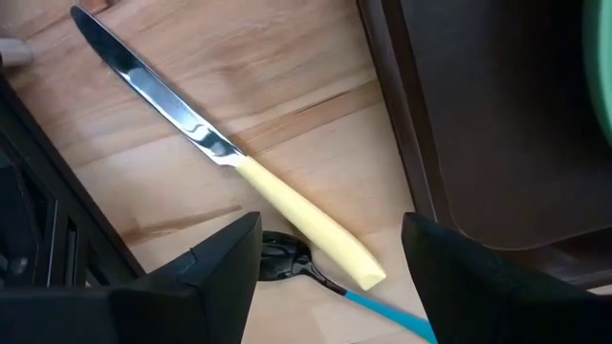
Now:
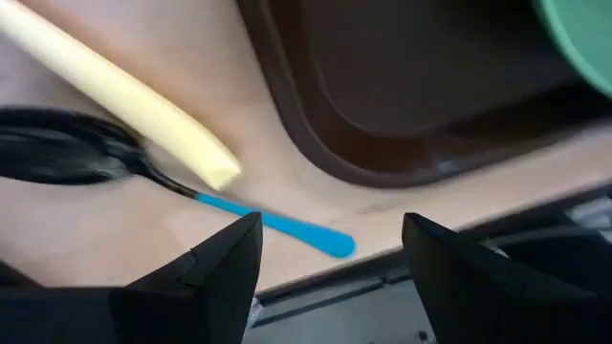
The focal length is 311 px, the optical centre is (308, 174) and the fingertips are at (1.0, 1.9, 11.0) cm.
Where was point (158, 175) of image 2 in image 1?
[319, 275]
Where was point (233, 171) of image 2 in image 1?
[381, 276]
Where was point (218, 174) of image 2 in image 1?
[369, 278]
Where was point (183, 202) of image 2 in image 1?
[332, 297]
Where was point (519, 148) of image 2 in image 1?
out of view
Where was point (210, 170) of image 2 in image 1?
[363, 275]
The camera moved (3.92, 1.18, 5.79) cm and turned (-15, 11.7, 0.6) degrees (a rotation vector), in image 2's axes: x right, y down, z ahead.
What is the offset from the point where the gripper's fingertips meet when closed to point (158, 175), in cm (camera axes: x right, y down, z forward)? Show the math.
Same point in image 1: (319, 275)
Lens distortion: small
Corrected for the turn = (319, 275) rotated by (15, -11.7, -0.6) degrees = (256, 191)
Parallax in x = 256 - 158 = 98 px
Pixels from centre = 256 - 308 = -52 px
Depth = (focal length * move right - pixels from centre * move ahead) / parallax = (311 * 3.92 - (-52) * 5.79) / 98 = (1219.12 - (-301.08)) / 98 = 1520.2 / 98 = 15.5 cm
Right of the camera = (x - centre x) * depth / focal length = (158 - 308) * 15.5 / 311 = -7.5 cm
Down from the camera = (y - centre y) * depth / focal length = (175 - 174) * 15.5 / 311 = 0.0 cm
Offset = (right, down, depth) - fingertips = (-7.5, 0.0, 15.5) - (1.0, 1.9, 11.0) = (-8.5, -1.9, 4.5) cm
Between the fingers? no
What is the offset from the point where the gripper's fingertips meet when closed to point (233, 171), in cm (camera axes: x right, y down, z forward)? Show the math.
Same point in image 1: (381, 276)
Lens distortion: small
Corrected for the turn = (381, 276) rotated by (15, -11.7, -0.6) degrees = (315, 189)
Parallax in x = 315 - 233 = 82 px
Pixels from centre = 315 - 308 = 7 px
Depth = (focal length * move right - pixels from centre * move ahead) / parallax = (311 * 3.92 - 7 * 5.79) / 82 = (1219.12 - 40.53) / 82 = 1178.59 / 82 = 14.4 cm
Right of the camera = (x - centre x) * depth / focal length = (233 - 308) * 14.4 / 311 = -3.5 cm
Down from the camera = (y - centre y) * depth / focal length = (171 - 174) * 14.4 / 311 = -0.1 cm
Offset = (right, down, depth) - fingertips = (-3.5, -0.1, 14.4) - (1.0, 1.9, 11.0) = (-4.5, -2.0, 3.4) cm
Between the fingers? no
